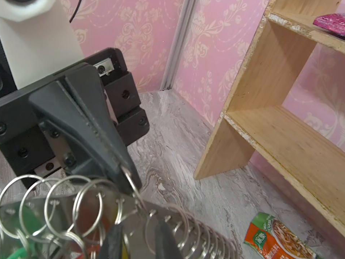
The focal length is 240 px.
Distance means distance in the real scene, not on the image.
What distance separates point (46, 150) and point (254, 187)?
0.683 meters

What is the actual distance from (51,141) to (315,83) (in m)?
0.682

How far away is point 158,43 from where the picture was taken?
92.9 centimetres

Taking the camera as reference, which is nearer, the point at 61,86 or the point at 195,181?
the point at 61,86

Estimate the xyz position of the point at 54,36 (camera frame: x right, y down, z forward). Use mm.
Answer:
(-77, -57, 145)

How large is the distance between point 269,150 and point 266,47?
19.0 centimetres

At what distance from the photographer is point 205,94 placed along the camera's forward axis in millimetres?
949

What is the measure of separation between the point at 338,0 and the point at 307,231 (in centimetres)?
50.9

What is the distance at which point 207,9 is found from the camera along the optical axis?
86.2 centimetres

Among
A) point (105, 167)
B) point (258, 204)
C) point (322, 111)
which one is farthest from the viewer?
point (258, 204)

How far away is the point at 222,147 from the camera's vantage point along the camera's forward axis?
2.172ft

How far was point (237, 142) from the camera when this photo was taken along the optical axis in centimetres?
68.7

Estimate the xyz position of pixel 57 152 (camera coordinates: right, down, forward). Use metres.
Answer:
(-0.075, 0.014, 0.153)

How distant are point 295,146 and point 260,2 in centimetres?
41.8

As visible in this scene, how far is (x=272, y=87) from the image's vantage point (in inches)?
23.92

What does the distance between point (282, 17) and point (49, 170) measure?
0.439 metres

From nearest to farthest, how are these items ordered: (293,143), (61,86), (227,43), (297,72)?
1. (61,86)
2. (293,143)
3. (297,72)
4. (227,43)

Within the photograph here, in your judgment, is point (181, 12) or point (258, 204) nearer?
point (258, 204)

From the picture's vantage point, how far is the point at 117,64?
0.593 ft

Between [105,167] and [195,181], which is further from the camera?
[195,181]

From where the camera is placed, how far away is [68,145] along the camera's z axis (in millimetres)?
150

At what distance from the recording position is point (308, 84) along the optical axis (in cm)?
67.6

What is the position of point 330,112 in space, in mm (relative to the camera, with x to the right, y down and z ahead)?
(375, -46, 654)
